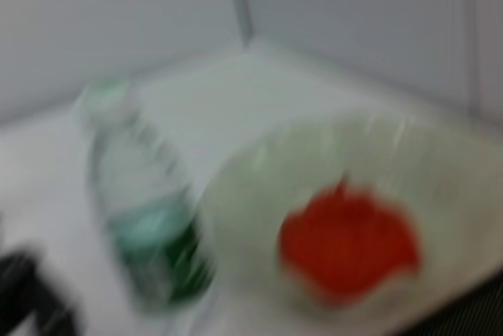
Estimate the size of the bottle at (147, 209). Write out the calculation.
Real size ≈ 15.1 cm
Opposite edges: (103, 82), (182, 306)
Apparent size = √((182 − 103)² + (306 − 82)²) = 238 px
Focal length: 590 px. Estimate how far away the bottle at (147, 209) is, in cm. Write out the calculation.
Depth = focal length × real size ÷ apparent size = 590 × 15.1 ÷ 238 = 37.4 cm
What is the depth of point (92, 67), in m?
0.85
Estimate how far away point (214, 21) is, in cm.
89.9
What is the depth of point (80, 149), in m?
0.70
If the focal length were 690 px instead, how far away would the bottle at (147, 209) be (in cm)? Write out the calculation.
Depth = focal length × real size ÷ apparent size = 690 × 15.1 ÷ 238 = 43.8 cm
